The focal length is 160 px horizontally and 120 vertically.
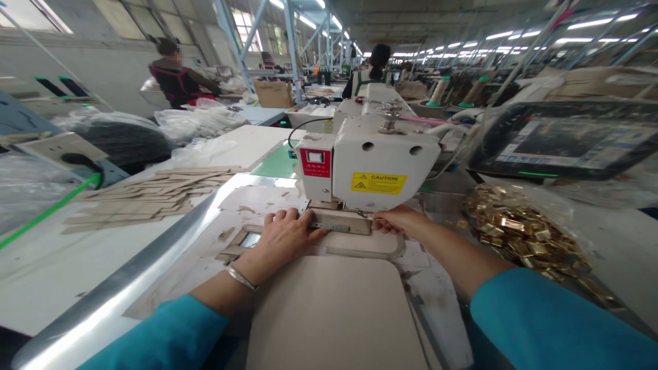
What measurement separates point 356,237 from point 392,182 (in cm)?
19.3

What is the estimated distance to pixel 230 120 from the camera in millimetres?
979

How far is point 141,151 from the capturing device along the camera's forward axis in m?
0.66

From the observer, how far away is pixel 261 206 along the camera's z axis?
1.299ft

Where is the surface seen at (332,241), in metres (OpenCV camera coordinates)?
(0.000, 0.142, 0.322)

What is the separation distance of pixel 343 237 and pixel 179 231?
1.255ft

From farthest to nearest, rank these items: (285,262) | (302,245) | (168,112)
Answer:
1. (168,112)
2. (302,245)
3. (285,262)

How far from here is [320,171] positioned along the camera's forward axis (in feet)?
0.69

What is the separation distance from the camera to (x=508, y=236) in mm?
327

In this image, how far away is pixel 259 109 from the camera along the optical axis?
5.098ft

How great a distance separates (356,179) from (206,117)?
43.36 inches

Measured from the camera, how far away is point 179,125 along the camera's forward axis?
0.80 meters

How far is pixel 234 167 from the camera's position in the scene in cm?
57.6

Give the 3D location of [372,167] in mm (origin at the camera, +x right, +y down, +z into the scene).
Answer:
(46, -30, 188)

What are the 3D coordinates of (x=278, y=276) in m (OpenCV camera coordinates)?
(-0.081, 0.181, 0.247)

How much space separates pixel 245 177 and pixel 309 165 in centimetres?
38.9

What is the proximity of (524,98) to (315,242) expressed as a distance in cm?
70.9

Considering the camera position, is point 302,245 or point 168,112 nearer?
point 302,245

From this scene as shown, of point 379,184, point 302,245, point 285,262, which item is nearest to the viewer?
point 379,184

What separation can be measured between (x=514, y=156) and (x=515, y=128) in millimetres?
70

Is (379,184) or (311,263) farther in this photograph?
(311,263)

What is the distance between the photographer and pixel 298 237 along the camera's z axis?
0.28 m
